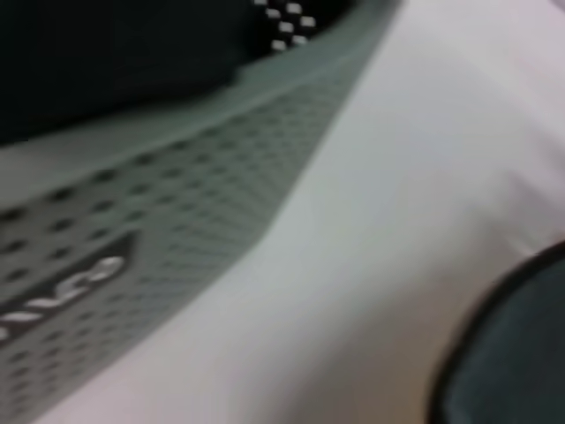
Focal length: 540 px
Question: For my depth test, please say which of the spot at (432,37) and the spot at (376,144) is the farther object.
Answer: the spot at (432,37)

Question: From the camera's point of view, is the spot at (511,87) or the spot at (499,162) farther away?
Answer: the spot at (511,87)

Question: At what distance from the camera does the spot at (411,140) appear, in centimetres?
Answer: 47.2 centimetres

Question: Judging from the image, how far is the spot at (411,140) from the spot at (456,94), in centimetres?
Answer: 9.5 centimetres

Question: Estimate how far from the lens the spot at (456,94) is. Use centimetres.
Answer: 52.7 centimetres

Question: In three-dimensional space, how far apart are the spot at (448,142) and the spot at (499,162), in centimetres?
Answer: 4.8 centimetres

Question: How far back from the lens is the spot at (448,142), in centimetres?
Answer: 48.0 centimetres

